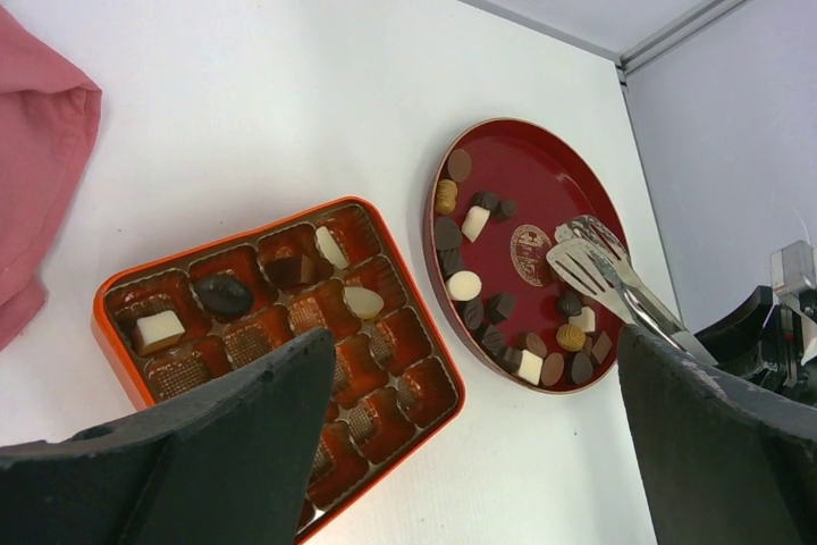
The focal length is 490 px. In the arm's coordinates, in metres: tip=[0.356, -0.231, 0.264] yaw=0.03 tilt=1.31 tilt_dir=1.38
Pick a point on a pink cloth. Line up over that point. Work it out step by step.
Pink cloth: pixel (47, 95)
Spot straight below the gripper: (252, 402)
Gap right in the image ≈ -0.143 m
Gap up in the image ≈ 0.158 m
Image right, in the arm's axes = (cos(yaw), sin(yaw)) = (cos(0.03), sin(0.03)) = (1.000, 0.030)
Image up, in the arm's axes = (-sin(yaw), cos(yaw)) = (-0.030, 1.000)
Move = gap right × image right + gap up × image up = -0.143 × (1.000, 0.030) + 0.158 × (-0.030, 1.000) = (-0.148, 0.154) m
New position = tip + move = (0.356, -0.231) + (-0.148, 0.154) = (0.208, -0.077) m
Length of the move = √((-0.148)² + 0.154²) = 0.214 m
Lined up already (within 0.02 m)? 0.214 ≥ 0.02, so no
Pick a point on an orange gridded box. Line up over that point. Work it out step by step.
Orange gridded box: pixel (397, 386)
Spot straight below the gripper: (252, 402)
Gap right in the image ≈ 0.089 m
Gap up in the image ≈ 0.012 m
Image right, in the arm's axes = (cos(yaw), sin(yaw)) = (cos(0.03), sin(0.03)) = (1.000, 0.030)
Image up, in the arm's axes = (-sin(yaw), cos(yaw)) = (-0.030, 1.000)
Move = gap right × image right + gap up × image up = 0.089 × (1.000, 0.030) + 0.012 × (-0.030, 1.000) = (0.089, 0.015) m
New position = tip + move = (0.356, -0.231) + (0.089, 0.015) = (0.445, -0.216) m
Length of the move = √(0.089² + 0.015²) = 0.090 m
Lined up already (within 0.02 m)? 0.090 ≥ 0.02, so no
